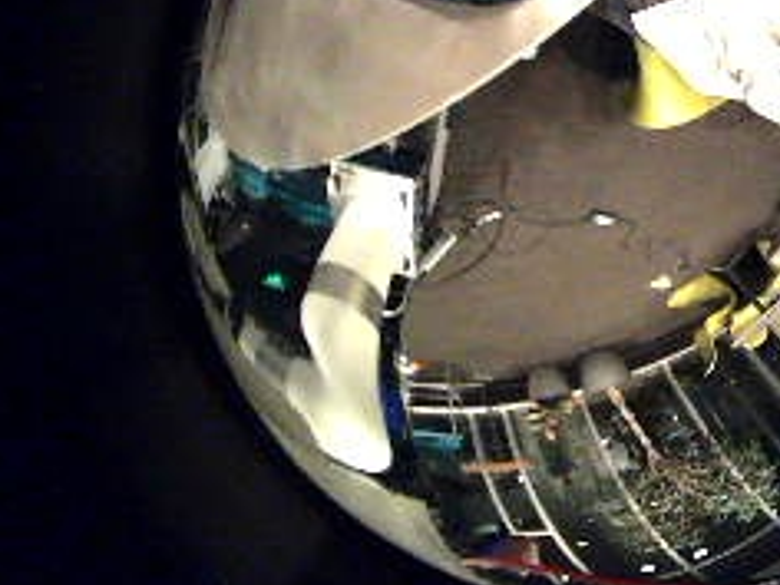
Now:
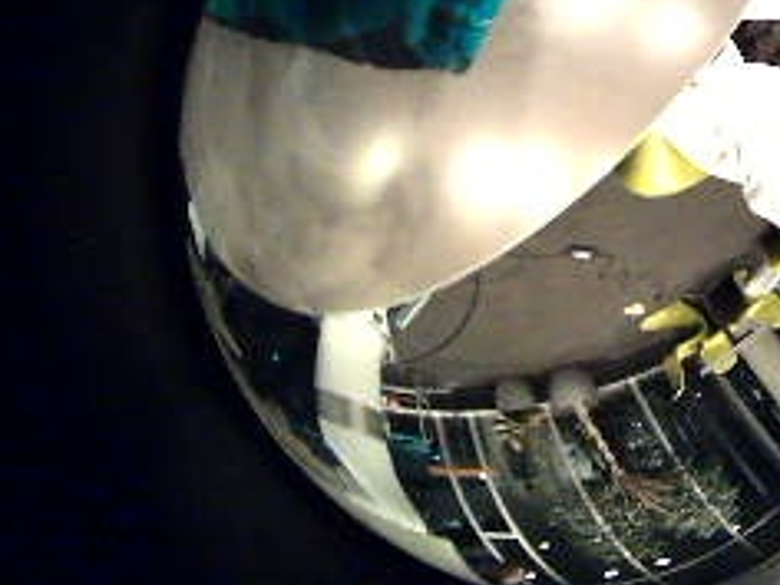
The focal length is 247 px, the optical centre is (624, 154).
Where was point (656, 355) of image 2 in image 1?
[686, 332]
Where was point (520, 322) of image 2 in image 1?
[548, 299]
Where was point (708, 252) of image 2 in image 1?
[730, 221]
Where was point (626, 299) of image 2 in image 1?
[652, 270]
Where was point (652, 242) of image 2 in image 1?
[672, 207]
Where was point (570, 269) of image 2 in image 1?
[593, 237]
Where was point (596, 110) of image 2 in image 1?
out of view
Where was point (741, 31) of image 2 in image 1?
out of view
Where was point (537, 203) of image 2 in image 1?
[558, 5]
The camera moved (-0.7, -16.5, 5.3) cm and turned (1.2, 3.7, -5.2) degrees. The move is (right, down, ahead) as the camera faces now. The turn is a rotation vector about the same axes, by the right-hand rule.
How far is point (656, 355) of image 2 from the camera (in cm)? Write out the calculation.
In image 1: (686, 332)
Lens distortion: too large to triangulate
Depth ≈ 288.7 cm
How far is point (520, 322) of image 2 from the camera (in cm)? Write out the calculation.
In image 1: (548, 299)
Lens distortion: too large to triangulate
Depth ≈ 141.9 cm
